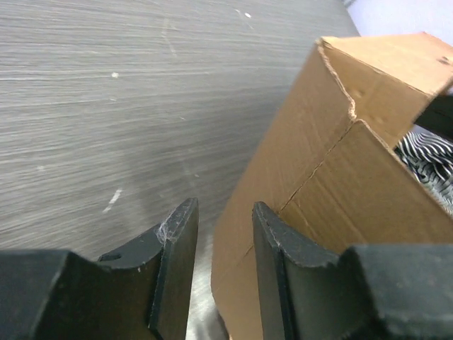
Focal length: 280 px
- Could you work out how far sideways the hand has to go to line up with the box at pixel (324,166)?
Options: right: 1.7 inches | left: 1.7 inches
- right: 1.7 inches
